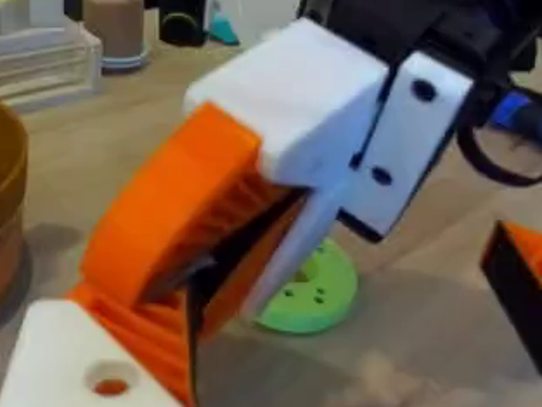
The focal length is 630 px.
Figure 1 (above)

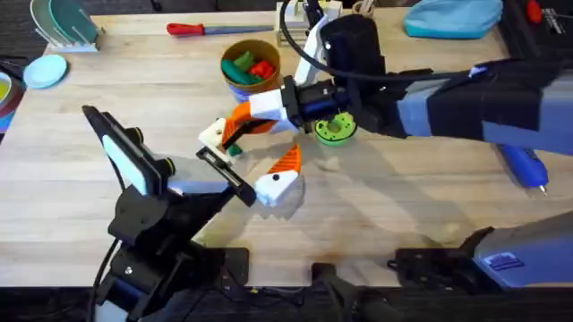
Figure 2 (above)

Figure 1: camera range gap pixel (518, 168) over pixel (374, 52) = 43.4 cm
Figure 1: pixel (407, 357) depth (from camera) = 39.1 cm
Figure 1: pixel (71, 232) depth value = 41.2 cm
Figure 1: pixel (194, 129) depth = 15.5 cm
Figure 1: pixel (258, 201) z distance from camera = 17.5 cm
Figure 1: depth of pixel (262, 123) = 15.9 cm
